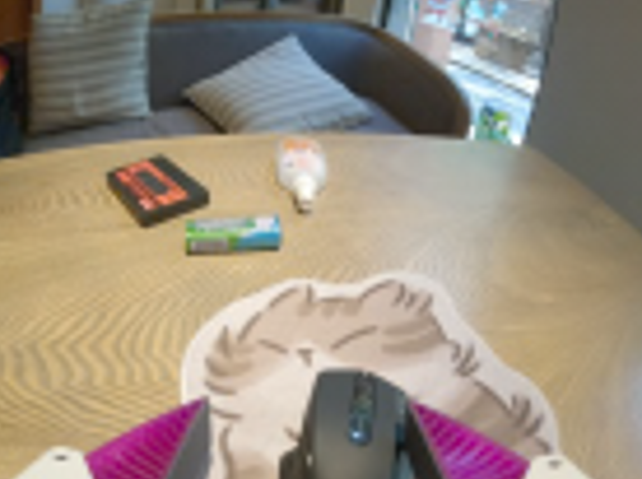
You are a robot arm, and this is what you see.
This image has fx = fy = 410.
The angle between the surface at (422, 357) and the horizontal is 1°.
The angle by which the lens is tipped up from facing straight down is 55°.
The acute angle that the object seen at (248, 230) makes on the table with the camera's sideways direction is 13°.
